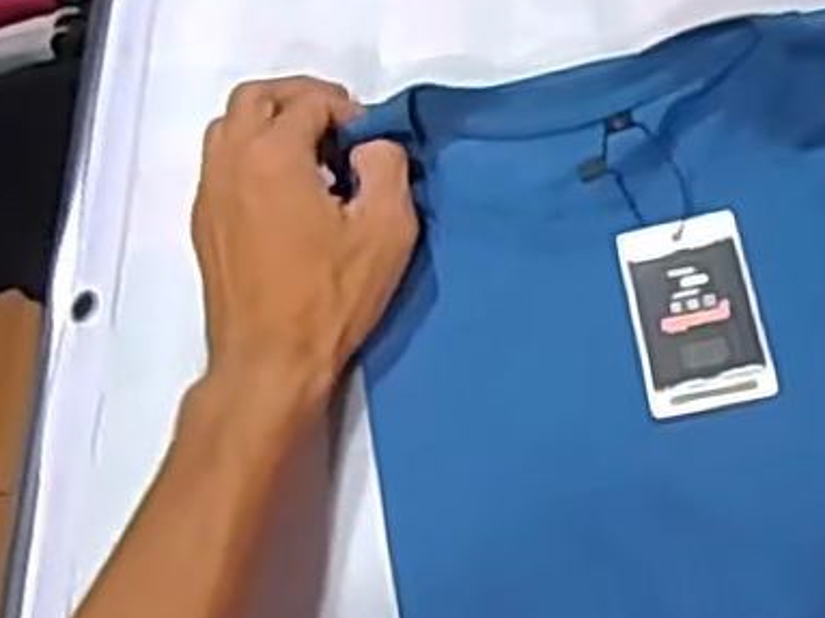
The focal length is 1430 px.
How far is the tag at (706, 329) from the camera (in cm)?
57.3
